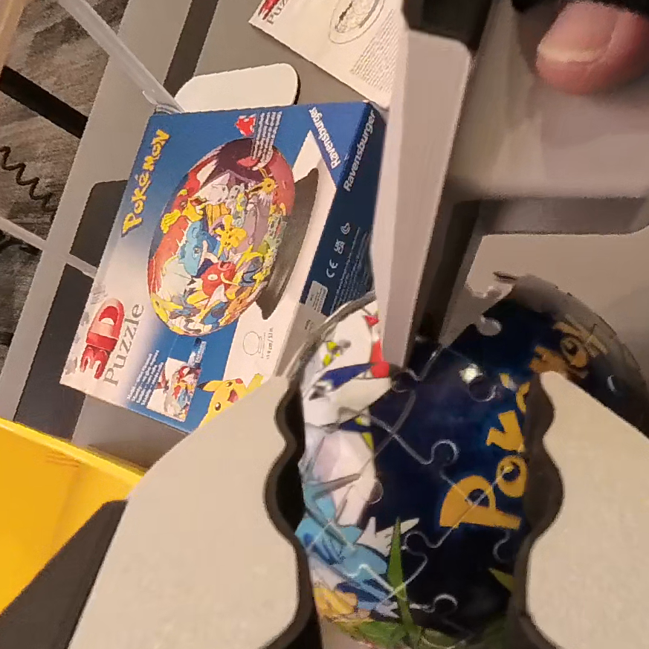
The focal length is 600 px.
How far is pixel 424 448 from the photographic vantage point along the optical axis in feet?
0.44

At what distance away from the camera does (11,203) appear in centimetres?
305.2

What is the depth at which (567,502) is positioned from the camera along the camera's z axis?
81mm

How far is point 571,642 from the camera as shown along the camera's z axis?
60 mm

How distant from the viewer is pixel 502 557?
0.13 meters
